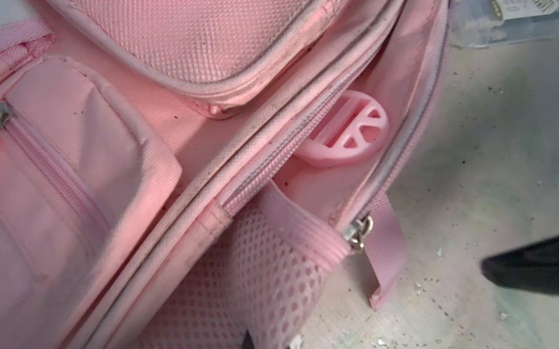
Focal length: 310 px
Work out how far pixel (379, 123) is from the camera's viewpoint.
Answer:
Roughly 11.4 centimetres.
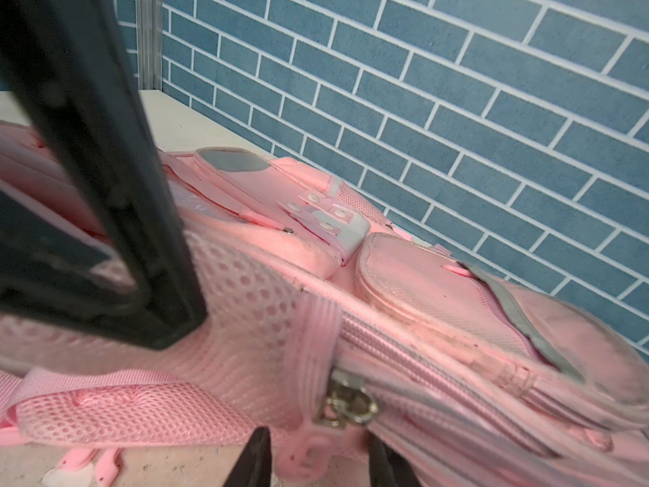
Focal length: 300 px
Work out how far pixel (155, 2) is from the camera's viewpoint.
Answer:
Roughly 60.2 centimetres.
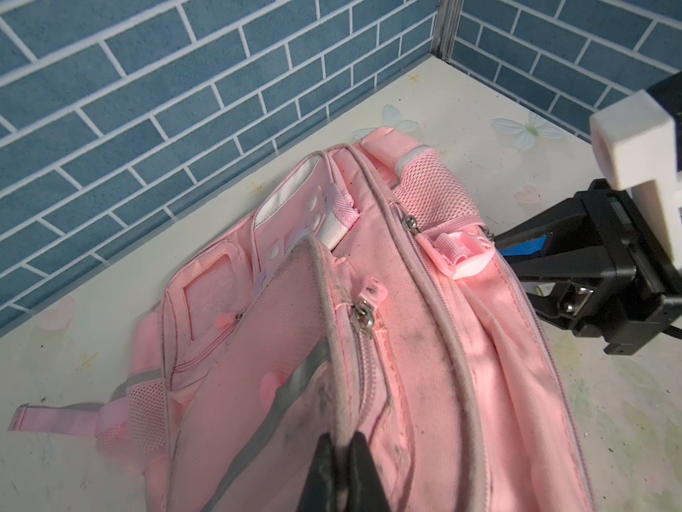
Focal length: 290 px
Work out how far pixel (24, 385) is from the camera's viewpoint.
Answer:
Roughly 36.3 centimetres.
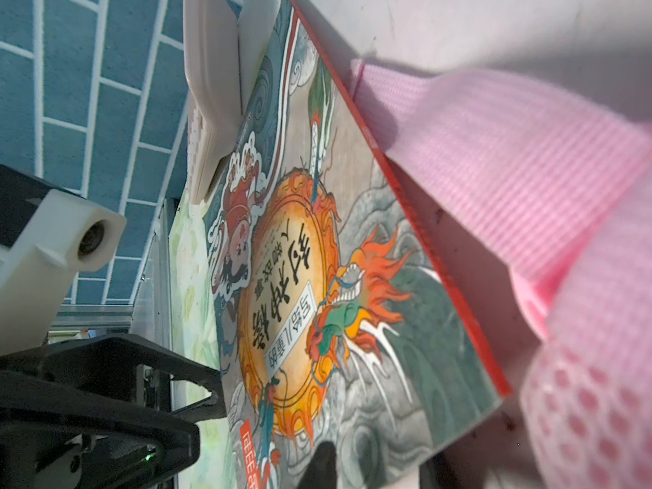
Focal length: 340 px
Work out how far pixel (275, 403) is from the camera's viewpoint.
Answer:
Roughly 15.1 centimetres.
